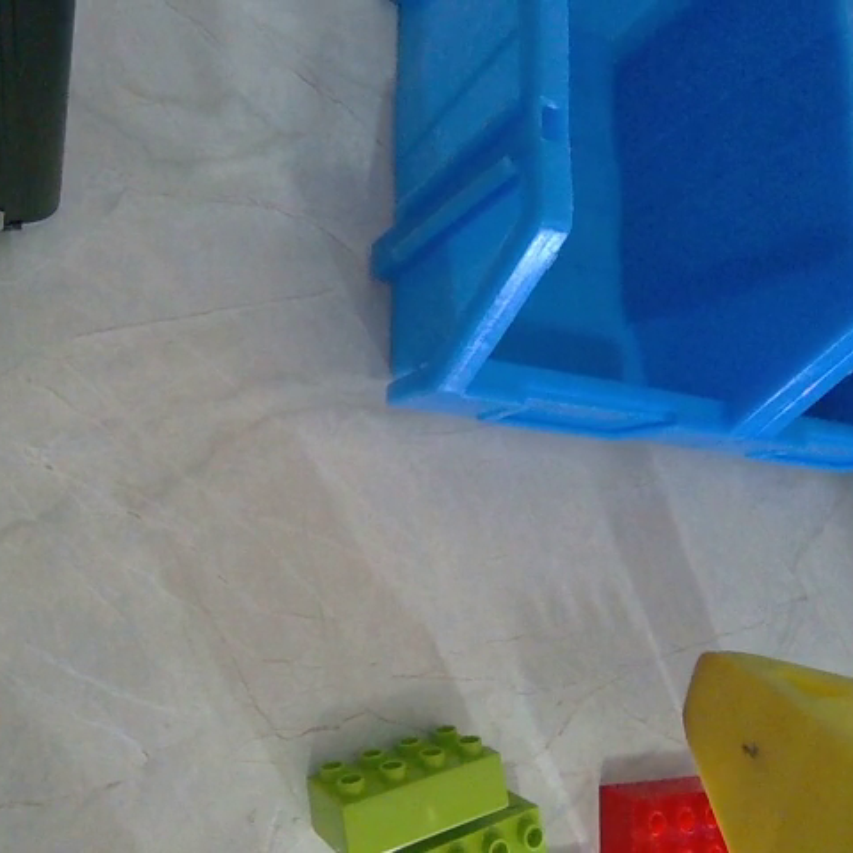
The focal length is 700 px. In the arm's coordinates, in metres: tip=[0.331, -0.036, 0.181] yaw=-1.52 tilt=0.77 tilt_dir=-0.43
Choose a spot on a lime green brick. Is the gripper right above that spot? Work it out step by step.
Lime green brick: at (514, 821)
Spot straight below the gripper: (139, 625)
Offset right in the image ≈ 0.137 m
Offset up in the image ≈ -0.075 m
Image right, in the arm's axes = (cos(yaw), sin(yaw)) = (cos(-1.52), sin(-1.52)) = (0.051, -0.999)
Image up, in the arm's axes = (-sin(yaw), cos(yaw)) = (0.999, 0.051)
Move = offset right * image right + offset up * image up = 0.137 * (0.051, -0.999) + (-0.075) * (0.999, 0.051) = (-0.068, -0.141) m
Goal = tip + move = (0.331, -0.036) + (-0.068, -0.141) = (0.263, -0.177) m
Length of the move = sqrt((-0.068)^2 + (-0.141)^2) = 0.157 m
Lined up (within 0.02 m)? 0.157 >= 0.02, so no
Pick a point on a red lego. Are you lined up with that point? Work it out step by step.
Red lego: at (661, 816)
Spot straight below the gripper: (139, 625)
Offset right in the image ≈ 0.211 m
Offset up in the image ≈ -0.084 m
Image right, in the arm's axes = (cos(yaw), sin(yaw)) = (cos(-1.52), sin(-1.52)) = (0.051, -0.999)
Image up, in the arm's axes = (-sin(yaw), cos(yaw)) = (0.999, 0.051)
Move = offset right * image right + offset up * image up = 0.211 * (0.051, -0.999) + (-0.084) * (0.999, 0.051) = (-0.073, -0.215) m
Goal = tip + move = (0.331, -0.036) + (-0.073, -0.215) = (0.258, -0.251) m
Length of the move = sqrt((-0.073)^2 + (-0.215)^2) = 0.227 m
Lined up (within 0.02 m)? 0.227 >= 0.02, so no
